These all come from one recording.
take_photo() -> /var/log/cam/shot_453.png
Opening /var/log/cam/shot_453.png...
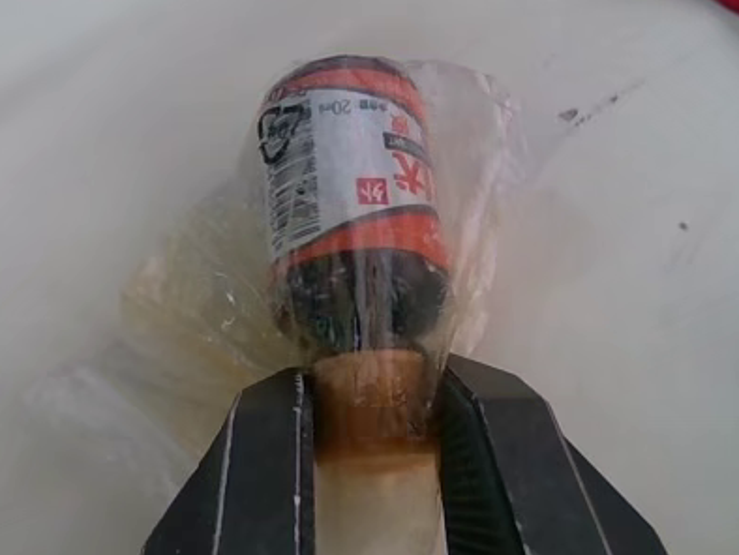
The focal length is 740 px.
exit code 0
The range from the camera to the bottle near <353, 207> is 9.7 centimetres.
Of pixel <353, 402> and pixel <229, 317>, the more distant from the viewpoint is pixel <229, 317>.
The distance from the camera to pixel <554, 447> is 7.1 centimetres.
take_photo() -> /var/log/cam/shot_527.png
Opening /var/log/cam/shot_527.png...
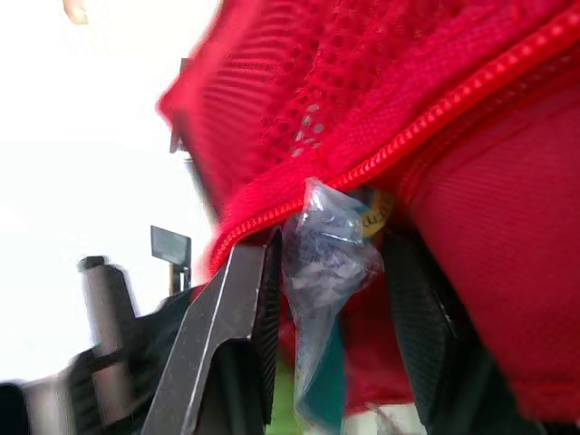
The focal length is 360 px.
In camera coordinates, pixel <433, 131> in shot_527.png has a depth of 5.8 centimetres.
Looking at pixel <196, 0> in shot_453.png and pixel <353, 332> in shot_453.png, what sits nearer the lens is pixel <353, 332> in shot_453.png.
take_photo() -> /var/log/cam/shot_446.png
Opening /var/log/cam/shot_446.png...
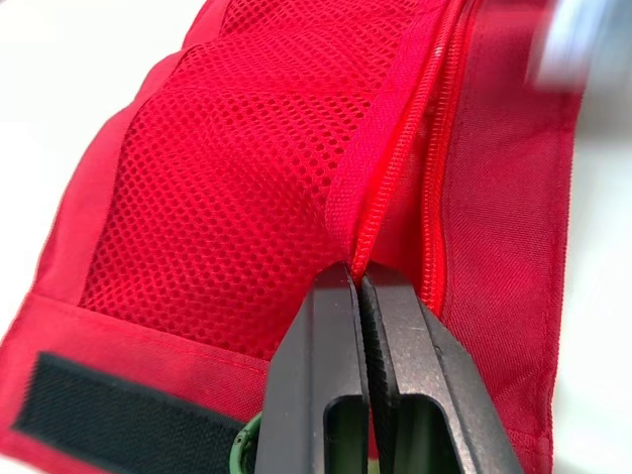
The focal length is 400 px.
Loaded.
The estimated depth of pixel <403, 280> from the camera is 7.9 centimetres.
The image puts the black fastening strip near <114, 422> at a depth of 11.5 centimetres.
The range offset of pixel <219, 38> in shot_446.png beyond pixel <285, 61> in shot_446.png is 2.5 centimetres.
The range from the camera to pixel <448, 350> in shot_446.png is 6.4 centimetres.
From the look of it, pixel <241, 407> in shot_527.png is 6.2 centimetres from the camera.
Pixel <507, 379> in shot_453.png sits 9.0 centimetres from the camera.
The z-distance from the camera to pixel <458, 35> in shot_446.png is 12.4 centimetres.
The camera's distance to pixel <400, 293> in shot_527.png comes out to 7.5 centimetres.
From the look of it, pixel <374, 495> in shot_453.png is 9.4 centimetres from the camera.
